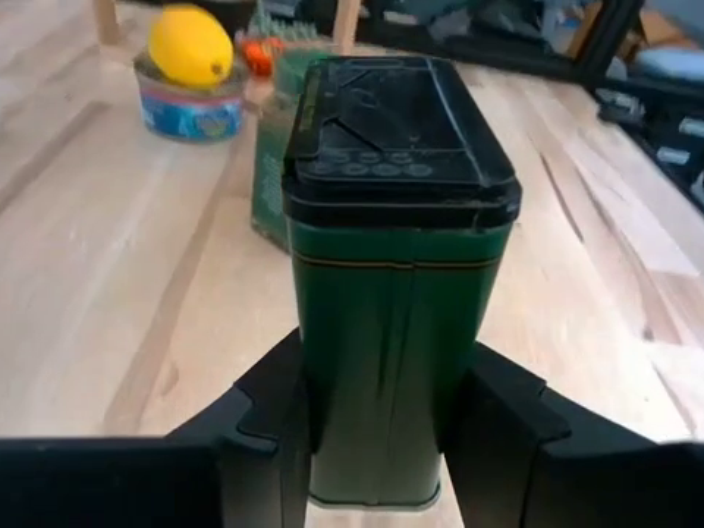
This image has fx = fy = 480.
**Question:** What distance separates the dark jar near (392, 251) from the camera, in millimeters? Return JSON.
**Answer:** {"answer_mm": 64}

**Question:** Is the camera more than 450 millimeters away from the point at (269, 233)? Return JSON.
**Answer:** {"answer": false}

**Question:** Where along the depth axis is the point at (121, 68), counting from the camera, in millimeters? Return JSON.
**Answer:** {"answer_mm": 424}

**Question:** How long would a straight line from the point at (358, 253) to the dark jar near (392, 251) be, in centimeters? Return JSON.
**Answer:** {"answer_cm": 0.5}

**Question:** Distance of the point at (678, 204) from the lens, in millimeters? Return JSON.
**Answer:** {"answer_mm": 443}

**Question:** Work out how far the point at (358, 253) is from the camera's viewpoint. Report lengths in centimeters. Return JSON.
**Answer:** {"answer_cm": 6.4}

